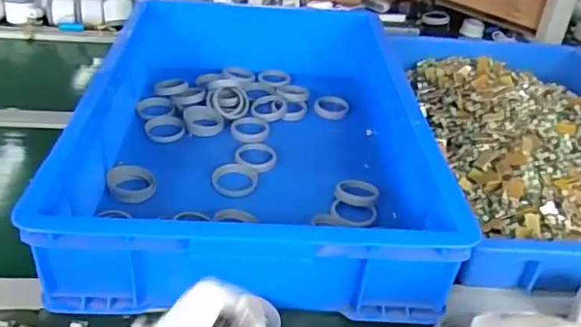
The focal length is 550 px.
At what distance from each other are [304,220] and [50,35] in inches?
32.24

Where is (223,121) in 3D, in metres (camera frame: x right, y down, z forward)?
(-0.105, -0.066, 0.862)

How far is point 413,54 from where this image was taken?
1.052 m

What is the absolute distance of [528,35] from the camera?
1.247 m

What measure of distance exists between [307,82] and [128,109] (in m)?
0.322

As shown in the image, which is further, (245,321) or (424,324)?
(424,324)

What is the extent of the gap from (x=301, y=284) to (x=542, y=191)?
0.354m

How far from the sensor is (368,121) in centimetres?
90.6

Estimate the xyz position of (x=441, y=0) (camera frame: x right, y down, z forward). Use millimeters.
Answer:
(342, -369, 1248)

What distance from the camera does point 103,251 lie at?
1.646 ft

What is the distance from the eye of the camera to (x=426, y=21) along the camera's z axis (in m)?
1.269

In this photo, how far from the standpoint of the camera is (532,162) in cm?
76.7

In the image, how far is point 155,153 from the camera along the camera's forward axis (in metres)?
0.789

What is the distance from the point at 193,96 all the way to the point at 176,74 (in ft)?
0.392

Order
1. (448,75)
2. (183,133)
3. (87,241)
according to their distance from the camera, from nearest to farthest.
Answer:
1. (87,241)
2. (183,133)
3. (448,75)

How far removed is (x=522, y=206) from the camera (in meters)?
0.682

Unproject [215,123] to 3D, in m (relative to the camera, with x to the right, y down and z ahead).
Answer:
(-0.117, -0.062, 0.853)

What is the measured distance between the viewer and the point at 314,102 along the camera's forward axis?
0.933 meters

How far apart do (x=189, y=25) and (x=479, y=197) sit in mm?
594

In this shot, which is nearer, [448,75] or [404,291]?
[404,291]

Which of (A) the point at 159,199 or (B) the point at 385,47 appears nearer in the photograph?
(A) the point at 159,199

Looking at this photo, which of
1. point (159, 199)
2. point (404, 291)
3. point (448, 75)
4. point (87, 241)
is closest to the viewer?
point (87, 241)

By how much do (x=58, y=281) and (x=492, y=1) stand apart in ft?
3.514
